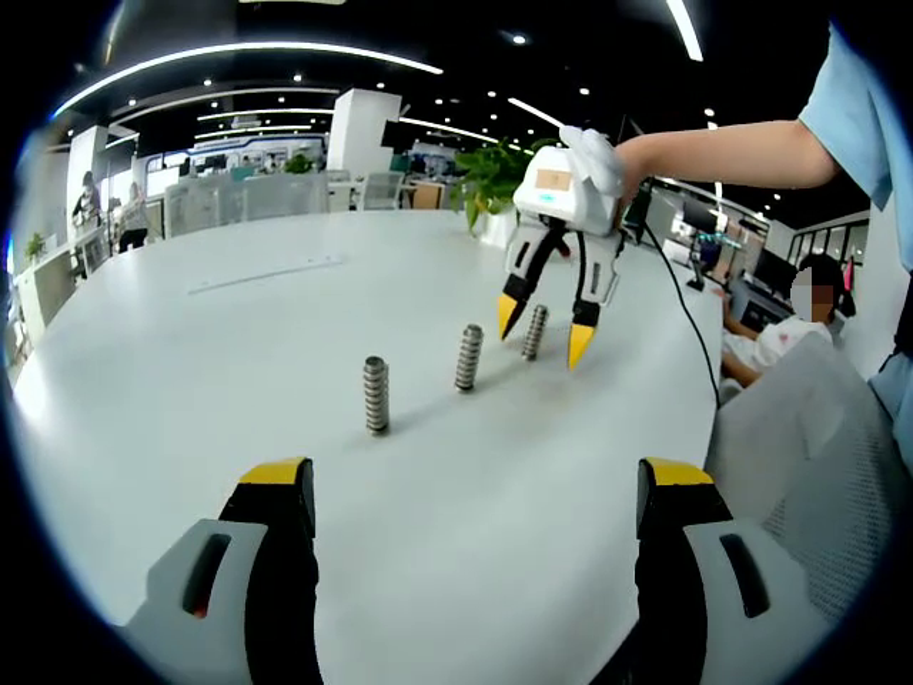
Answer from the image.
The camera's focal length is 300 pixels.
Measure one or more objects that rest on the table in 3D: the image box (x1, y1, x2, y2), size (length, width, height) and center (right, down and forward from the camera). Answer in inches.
1. metal spring: [364, 355, 389, 435]; [0.5, 0.3, 2.2]; [-2.0, 1.5, 7.2] in

